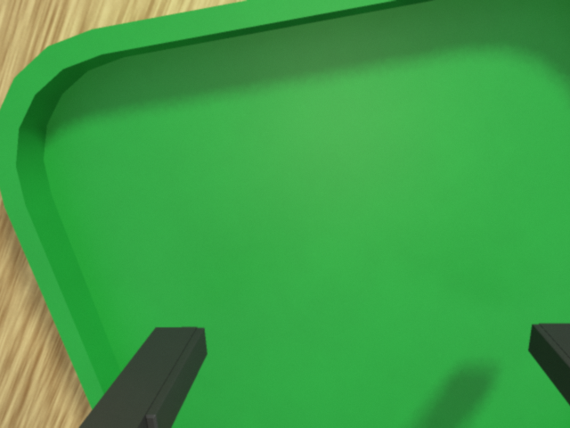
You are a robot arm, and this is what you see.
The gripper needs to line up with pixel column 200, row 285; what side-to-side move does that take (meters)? left 0.06 m
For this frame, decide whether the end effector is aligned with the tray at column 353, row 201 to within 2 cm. nope
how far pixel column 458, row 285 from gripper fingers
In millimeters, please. 38 mm
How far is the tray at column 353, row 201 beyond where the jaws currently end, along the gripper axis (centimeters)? 2 cm
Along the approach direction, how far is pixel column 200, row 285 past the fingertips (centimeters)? 2 cm
